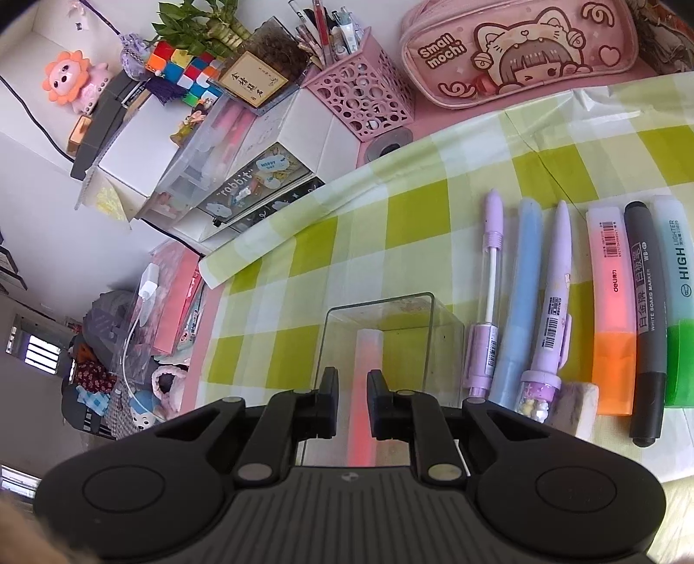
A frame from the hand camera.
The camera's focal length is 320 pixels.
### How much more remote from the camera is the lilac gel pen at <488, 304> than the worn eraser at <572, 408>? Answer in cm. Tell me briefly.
6.2 cm, approximately.

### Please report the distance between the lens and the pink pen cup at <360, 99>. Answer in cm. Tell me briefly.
It's roughly 27.7 cm from the lens.

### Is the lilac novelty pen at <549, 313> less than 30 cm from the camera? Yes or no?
Yes

